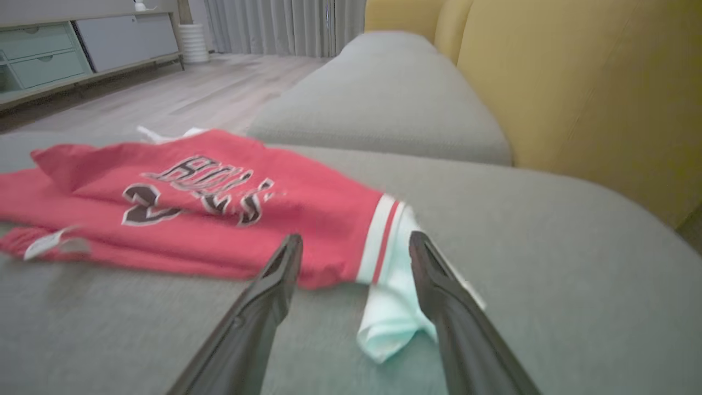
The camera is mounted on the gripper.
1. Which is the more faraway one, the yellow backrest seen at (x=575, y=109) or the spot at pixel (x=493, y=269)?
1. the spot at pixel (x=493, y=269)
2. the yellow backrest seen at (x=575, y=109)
2
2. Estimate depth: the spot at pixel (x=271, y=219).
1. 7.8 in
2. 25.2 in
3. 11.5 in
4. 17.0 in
1
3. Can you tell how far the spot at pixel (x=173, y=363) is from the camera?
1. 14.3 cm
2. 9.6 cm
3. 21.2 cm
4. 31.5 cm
1
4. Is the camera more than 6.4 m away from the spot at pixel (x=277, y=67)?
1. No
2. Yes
1
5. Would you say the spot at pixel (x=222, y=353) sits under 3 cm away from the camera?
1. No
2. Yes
1
